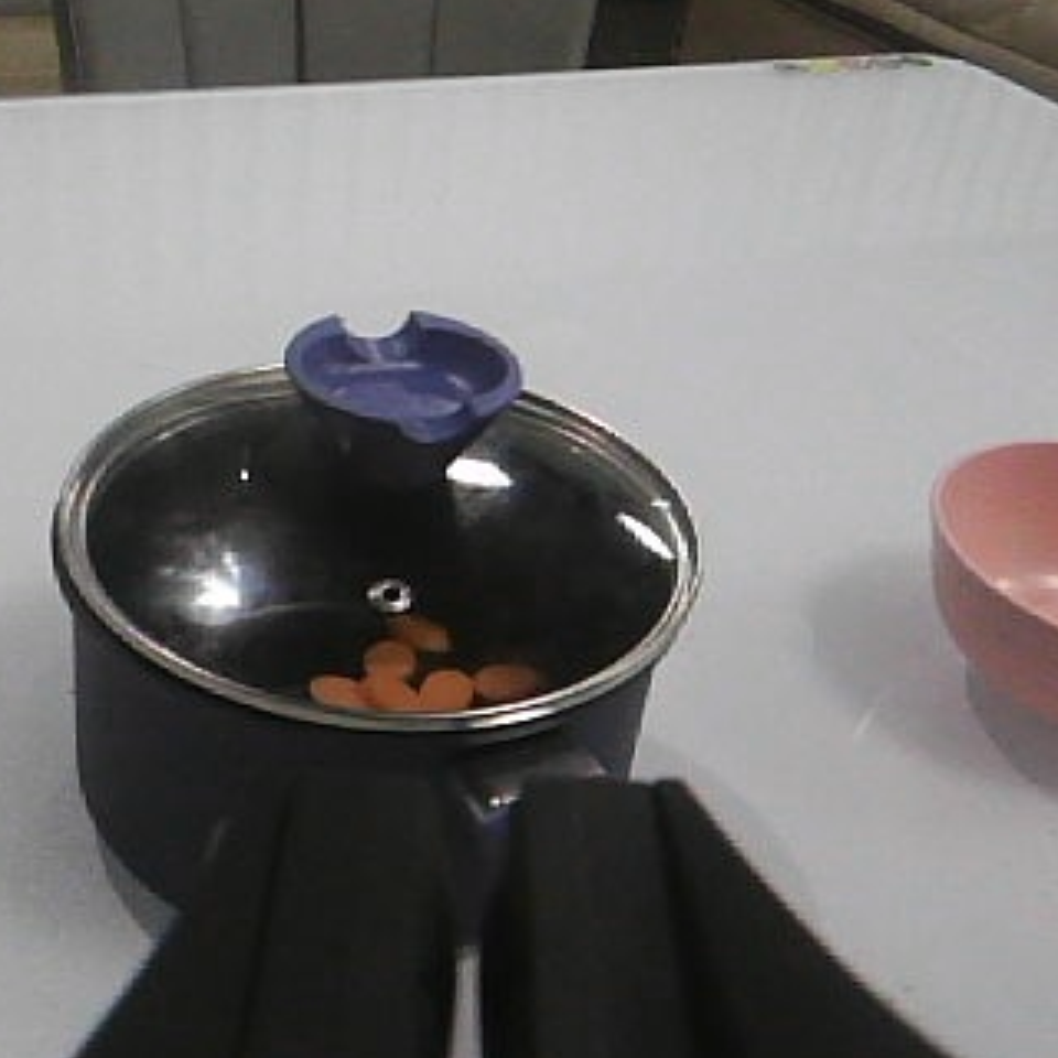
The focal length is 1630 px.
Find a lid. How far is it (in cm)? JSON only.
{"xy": [325, 573], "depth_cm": 42.9}
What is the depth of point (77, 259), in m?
0.76
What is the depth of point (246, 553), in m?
0.42
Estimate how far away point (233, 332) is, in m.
0.72
